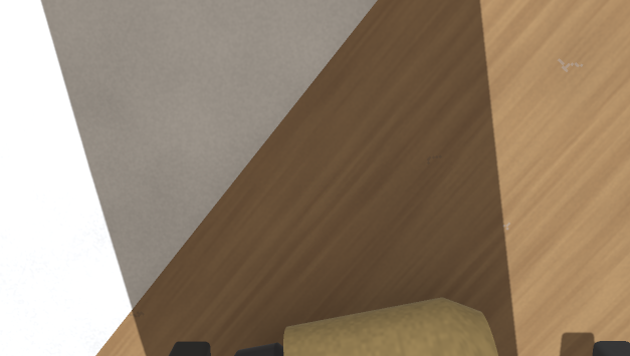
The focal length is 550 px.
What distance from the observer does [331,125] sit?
4.56 inches

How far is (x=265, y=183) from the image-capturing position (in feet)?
0.389

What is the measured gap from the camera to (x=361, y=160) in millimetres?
117

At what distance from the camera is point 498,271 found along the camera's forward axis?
121 millimetres

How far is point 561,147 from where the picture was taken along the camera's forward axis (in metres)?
0.116

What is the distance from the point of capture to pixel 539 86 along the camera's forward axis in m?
0.113

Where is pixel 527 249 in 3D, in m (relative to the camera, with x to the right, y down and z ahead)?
(0.046, 0.016, 0.120)

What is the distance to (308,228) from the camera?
12.0 centimetres

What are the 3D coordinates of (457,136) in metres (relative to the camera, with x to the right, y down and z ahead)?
(0.030, -0.009, 0.116)

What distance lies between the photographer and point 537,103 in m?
0.114

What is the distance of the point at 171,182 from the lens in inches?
4.70

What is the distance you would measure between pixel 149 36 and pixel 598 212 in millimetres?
101

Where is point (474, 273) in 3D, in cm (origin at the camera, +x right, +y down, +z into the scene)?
(3.5, 2.1, 12.2)
